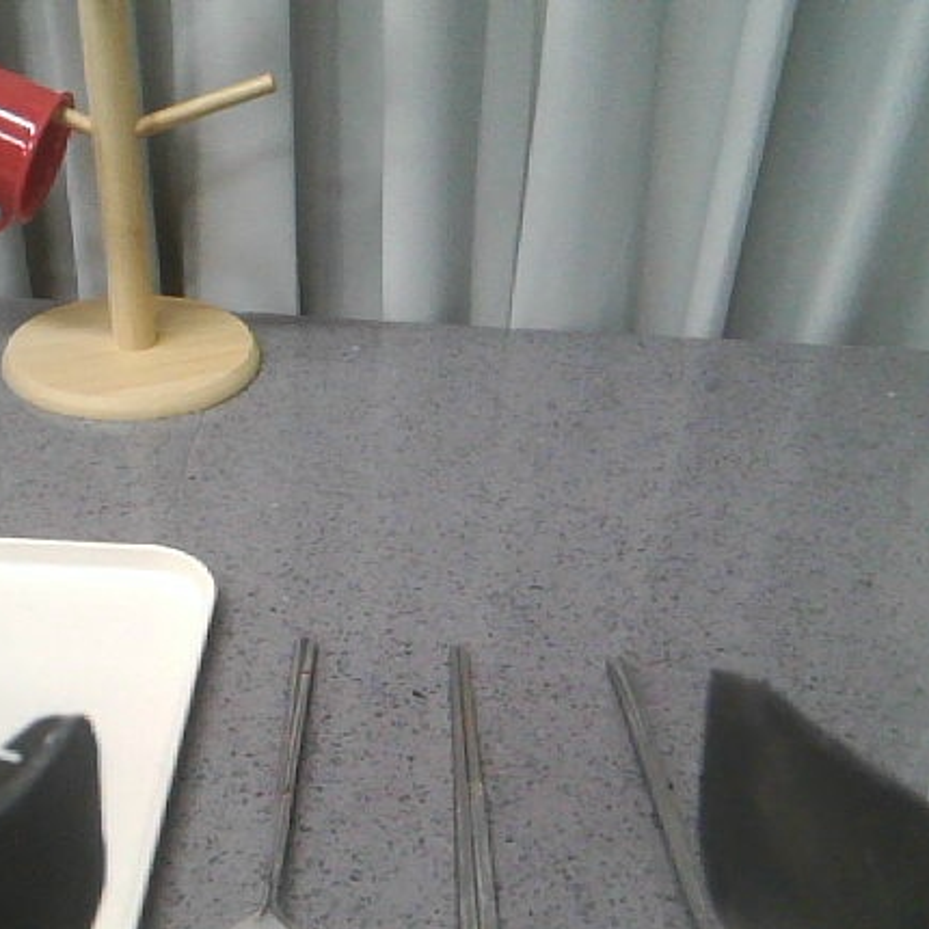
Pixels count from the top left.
According to the wrist camera, the fork @ (277, 832) sits relative to the claw's center line at 16.5 cm down.
Distance from the claw tips to the chopsticks @ (467, 832) is estimated at 26.7 cm.
Measured from the camera, the spoon @ (672, 845) is 36.9 cm away.
Seen from the wrist camera, the fork @ (277, 832) is offset from the fingertips by 4.2 cm to the left.
The gripper is lined up with the spoon @ (672, 845) once it moves 9.4 cm to the right and 17.3 cm down.
The approach depth from the fingertips to the fork @ (277, 832) is about 20.2 cm.
